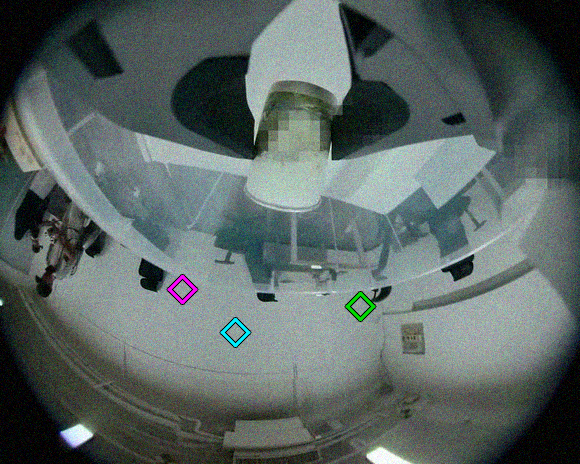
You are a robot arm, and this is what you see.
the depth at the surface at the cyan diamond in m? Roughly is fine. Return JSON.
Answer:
{"value_m": 1.6}
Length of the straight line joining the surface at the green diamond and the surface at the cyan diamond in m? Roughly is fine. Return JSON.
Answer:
{"value_m": 2.2}
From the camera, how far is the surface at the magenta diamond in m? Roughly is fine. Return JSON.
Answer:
{"value_m": 1.6}
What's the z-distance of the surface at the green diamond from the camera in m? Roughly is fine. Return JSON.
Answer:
{"value_m": 2.2}
